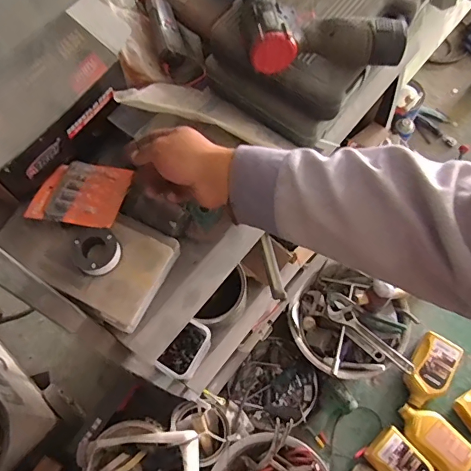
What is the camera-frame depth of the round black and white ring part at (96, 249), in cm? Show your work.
Opposite edges: (72, 252), (122, 252)
Real size across the view ≈ 5.9 cm
Size in the image = 122 - 72 = 50 px
Focal length ≈ 440 px
Distance = focal length · real size / size in the image = 440 · 5.9 / 50 = 51.9 cm
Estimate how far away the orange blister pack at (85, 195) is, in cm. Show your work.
Opposite edges: (23, 216), (133, 171)
Real size across the view ≈ 14.6 cm
Size in the image = √((133 - 23)² + (216 - 171)²) = 119 px
Distance = focal length · real size / size in the image = 440 · 14.6 / 119 = 54.0 cm
